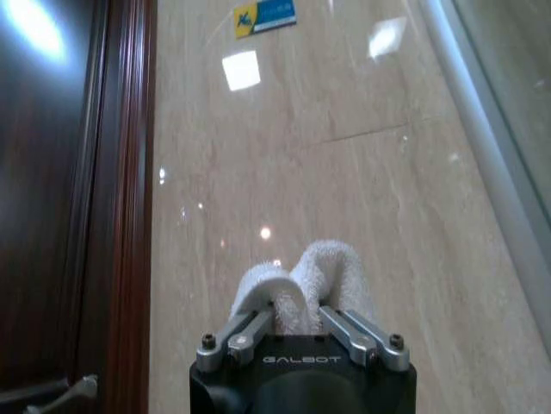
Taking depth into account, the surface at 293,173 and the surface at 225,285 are 16.8 centimeters apart.
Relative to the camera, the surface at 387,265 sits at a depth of 39.4 centimeters.
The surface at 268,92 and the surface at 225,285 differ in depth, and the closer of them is the surface at 225,285.
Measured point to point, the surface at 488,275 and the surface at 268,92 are 39.9 centimeters apart.
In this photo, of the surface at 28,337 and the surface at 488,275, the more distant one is the surface at 28,337.
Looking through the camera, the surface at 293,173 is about 45.2 centimeters away.
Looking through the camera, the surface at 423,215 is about 41.1 centimeters away.
